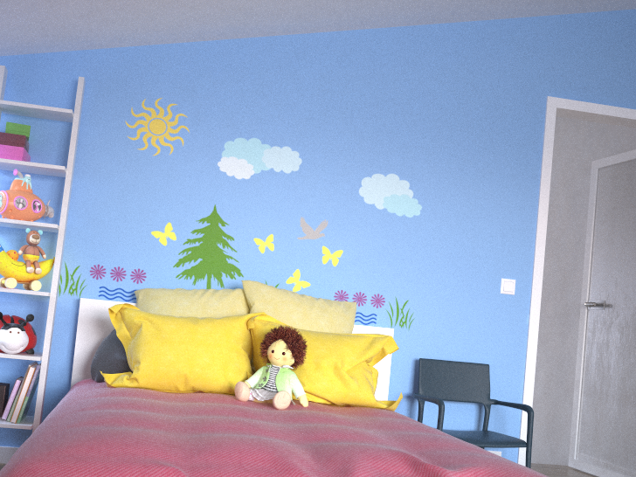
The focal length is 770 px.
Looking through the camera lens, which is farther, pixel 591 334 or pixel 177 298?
pixel 591 334

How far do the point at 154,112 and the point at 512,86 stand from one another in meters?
1.90

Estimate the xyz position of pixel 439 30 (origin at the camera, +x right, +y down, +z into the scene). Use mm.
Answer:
(637, -1093, 4180)

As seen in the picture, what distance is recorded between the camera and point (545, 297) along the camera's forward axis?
6.15 m

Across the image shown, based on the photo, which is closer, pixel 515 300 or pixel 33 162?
pixel 33 162

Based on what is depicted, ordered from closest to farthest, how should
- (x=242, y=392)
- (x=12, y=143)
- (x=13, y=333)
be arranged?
(x=242, y=392) < (x=13, y=333) < (x=12, y=143)

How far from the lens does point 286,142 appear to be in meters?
3.94

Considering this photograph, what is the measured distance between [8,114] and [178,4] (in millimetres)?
1008

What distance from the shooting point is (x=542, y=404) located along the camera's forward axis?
598 cm

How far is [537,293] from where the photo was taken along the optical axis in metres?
4.17

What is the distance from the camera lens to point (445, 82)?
4.16 metres

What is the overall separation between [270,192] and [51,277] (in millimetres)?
1145

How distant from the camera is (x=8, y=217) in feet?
11.1

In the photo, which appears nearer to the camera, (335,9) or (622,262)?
(335,9)

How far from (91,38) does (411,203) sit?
1.78m

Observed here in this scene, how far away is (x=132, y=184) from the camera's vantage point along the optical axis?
3750 mm

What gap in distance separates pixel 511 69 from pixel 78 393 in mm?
2796

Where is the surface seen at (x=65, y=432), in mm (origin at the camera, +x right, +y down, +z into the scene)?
(-669, 516, 1997)

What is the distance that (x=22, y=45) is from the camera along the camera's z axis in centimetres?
357

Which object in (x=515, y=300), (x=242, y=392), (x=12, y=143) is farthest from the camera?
(x=515, y=300)

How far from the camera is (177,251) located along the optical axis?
3773mm

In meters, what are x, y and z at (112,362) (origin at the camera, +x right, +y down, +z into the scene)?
(-0.88, 0.53, 3.25)

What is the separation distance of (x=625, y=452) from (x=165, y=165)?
10.6 ft
